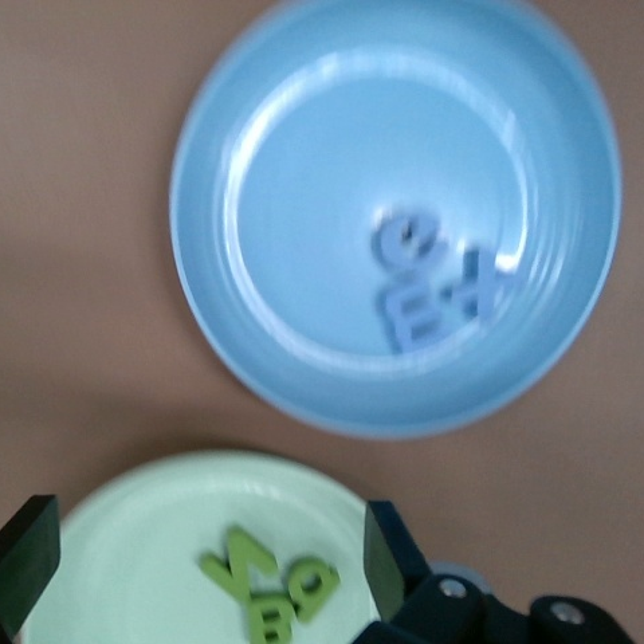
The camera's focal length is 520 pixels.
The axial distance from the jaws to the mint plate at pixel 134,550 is 0.096 meters.
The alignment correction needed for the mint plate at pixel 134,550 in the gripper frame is 0.047 meters to the left and 0.060 meters down.
